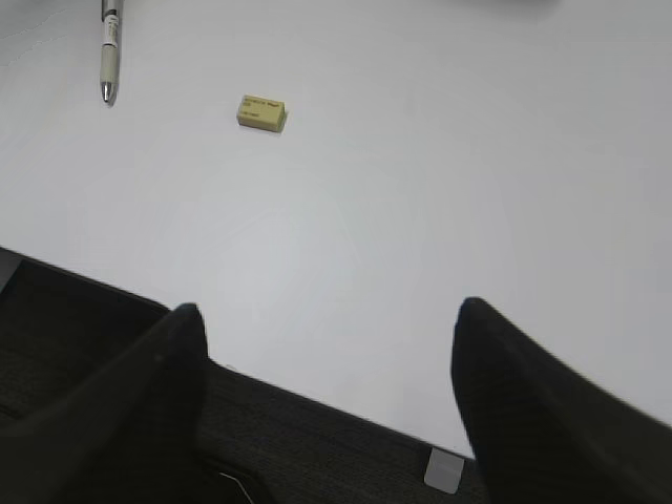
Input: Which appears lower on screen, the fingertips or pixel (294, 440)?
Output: Pixel (294, 440)
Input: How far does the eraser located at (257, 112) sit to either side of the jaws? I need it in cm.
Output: 5.0 cm left
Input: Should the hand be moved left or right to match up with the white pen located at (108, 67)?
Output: Left
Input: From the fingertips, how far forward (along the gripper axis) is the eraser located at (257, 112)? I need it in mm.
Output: About 286 mm
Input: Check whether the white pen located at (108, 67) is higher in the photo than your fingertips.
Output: Yes
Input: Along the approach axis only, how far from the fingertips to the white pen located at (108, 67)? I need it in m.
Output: About 0.327 m
